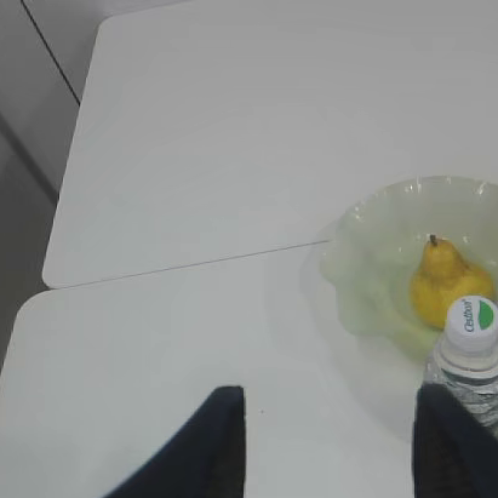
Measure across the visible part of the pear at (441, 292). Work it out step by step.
True size ≈ 6.6 cm
Edge pixels: (421, 317), (467, 261)
Apparent size = √((467 - 421)² + (317 - 261)²) = 72 px
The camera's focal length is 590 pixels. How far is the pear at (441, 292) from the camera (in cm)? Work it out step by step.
Depth = focal length · true size / apparent size = 590 · 6.6 / 72 = 54.1 cm
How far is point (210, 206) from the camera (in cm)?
71.5
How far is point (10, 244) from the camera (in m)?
1.224
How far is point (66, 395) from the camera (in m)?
0.575
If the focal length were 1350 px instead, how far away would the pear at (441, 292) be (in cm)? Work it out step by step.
Depth = focal length · true size / apparent size = 1350 · 6.6 / 72 = 123.8 cm
